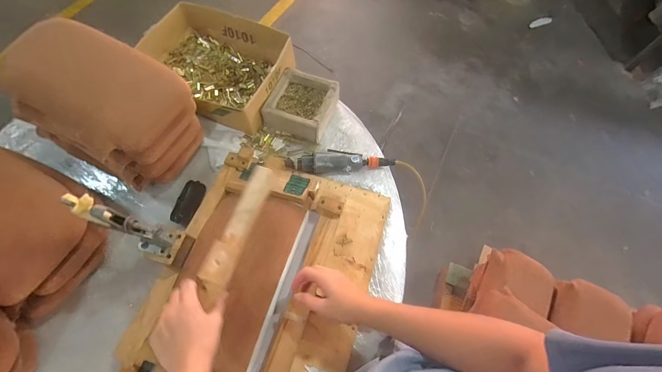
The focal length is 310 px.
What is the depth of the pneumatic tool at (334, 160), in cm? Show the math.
Edge pixels: (287, 166), (394, 160)
True size parallel to the image plane ≈ 27.7 cm
Size in the image = sqrt((394 - 287)^2 + (166 - 160)^2) = 107 px
Depth = focal length * true size / size in the image = 310 * 27.7 / 107 = 80.3 cm
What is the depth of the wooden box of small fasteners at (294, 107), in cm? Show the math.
Edge pixels: (268, 97), (331, 116)
True size parallel to the image plane ≈ 18.3 cm
Size in the image = sqrt((331 - 268)^2 + (116 - 97)^2) = 66 px
Depth = focal length * true size / size in the image = 310 * 18.3 / 66 = 86.0 cm
